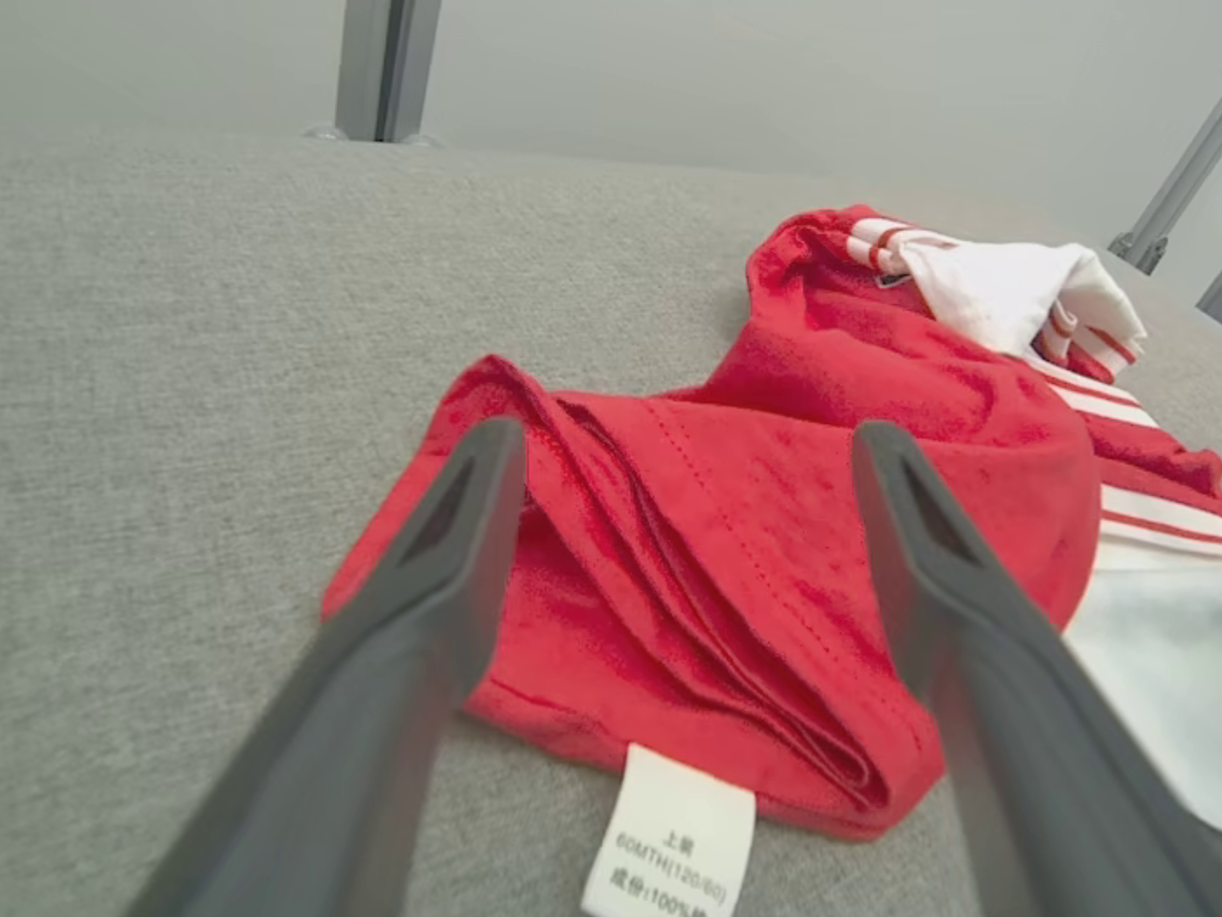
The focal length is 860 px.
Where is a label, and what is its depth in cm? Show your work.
Location: (667, 854)
Edge pixels: (603, 837), (742, 883)
Size in pixels = sqrt((742 - 603)**2 + (883 - 837)**2) = 146 px
True size ~ 2.6 cm
Distance from the camera = focal length * true size / size in pixels = 860 * 2.6 / 146 = 15.3 cm
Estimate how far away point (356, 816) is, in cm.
6.4
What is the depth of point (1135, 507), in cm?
26.3
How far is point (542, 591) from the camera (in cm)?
17.9
